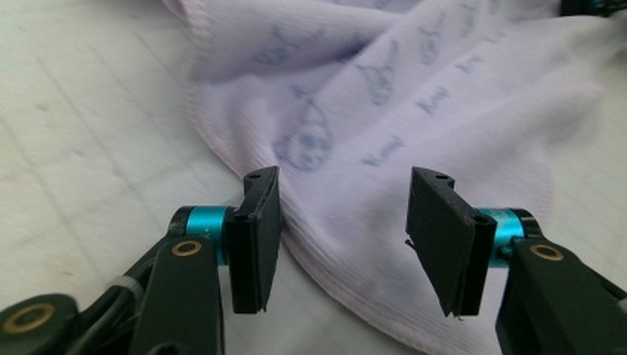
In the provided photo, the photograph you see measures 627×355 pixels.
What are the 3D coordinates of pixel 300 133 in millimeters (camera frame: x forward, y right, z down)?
(114, -5, -16)

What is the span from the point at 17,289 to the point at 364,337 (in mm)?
95

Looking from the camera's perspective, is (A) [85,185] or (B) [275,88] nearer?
(A) [85,185]

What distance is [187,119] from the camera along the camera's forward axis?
0.119 metres

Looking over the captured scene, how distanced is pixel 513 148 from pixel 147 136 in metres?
0.154

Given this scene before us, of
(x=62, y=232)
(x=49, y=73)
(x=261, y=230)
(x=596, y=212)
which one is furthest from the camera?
(x=596, y=212)

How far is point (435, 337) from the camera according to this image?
85 millimetres

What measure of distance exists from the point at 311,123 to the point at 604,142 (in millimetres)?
196

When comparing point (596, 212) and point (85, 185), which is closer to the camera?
point (85, 185)

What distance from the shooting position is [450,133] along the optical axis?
0.442ft

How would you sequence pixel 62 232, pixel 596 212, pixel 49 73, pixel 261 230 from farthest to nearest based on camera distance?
1. pixel 596 212
2. pixel 49 73
3. pixel 62 232
4. pixel 261 230

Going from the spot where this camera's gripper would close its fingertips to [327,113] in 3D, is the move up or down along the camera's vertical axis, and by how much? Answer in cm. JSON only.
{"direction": "up", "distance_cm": 3.2}

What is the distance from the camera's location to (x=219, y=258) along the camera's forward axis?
7.3 centimetres

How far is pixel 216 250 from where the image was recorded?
0.073 m

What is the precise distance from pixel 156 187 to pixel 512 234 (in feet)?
0.350

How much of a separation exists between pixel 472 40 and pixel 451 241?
0.157 metres

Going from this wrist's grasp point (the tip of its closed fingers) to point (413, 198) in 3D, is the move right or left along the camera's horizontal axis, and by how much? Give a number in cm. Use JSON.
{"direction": "right", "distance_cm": 2.0}

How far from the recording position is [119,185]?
0.106 m

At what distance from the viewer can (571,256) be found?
0.065 meters

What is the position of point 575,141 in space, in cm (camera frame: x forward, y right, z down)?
(18.5, 15.3, -2.1)

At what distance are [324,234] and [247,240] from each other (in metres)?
0.031

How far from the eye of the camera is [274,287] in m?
0.101

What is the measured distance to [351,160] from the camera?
4.52 inches

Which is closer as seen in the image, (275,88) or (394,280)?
(394,280)

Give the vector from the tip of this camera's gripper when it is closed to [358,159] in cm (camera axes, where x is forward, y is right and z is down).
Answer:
(0.2, 0.7, -1.4)

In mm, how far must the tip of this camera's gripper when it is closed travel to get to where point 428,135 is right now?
49

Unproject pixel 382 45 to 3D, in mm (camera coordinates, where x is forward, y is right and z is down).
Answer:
(150, 32, -62)
